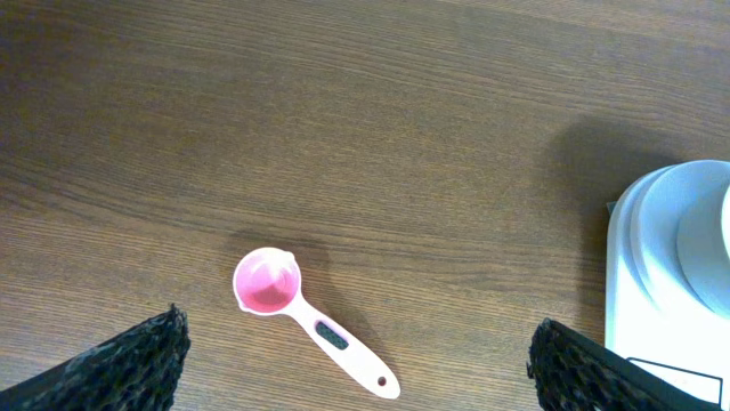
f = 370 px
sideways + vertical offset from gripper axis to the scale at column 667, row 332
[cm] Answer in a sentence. In the gripper's frame, pointing the fingers straight at the scale at column 667, row 332 calls for a shift of 21.4 centimeters right and 12.2 centimeters down.
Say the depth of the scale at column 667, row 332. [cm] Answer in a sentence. The scale at column 667, row 332 lies at roughly 25.8 centimeters from the camera.
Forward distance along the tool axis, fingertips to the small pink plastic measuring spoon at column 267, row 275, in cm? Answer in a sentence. The small pink plastic measuring spoon at column 267, row 275 lies ahead of the gripper tips, along the gripper axis, by 15.3 centimeters.
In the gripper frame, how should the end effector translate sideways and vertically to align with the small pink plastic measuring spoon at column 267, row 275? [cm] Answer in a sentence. In the tool frame, pointing the fingers straight at the small pink plastic measuring spoon at column 267, row 275 calls for a shift of 7.2 centimeters left and 9.5 centimeters down.
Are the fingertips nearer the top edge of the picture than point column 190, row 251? No.
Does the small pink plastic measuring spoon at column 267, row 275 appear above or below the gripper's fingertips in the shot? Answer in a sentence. In the shot, the small pink plastic measuring spoon at column 267, row 275 is above the gripper's fingertips.
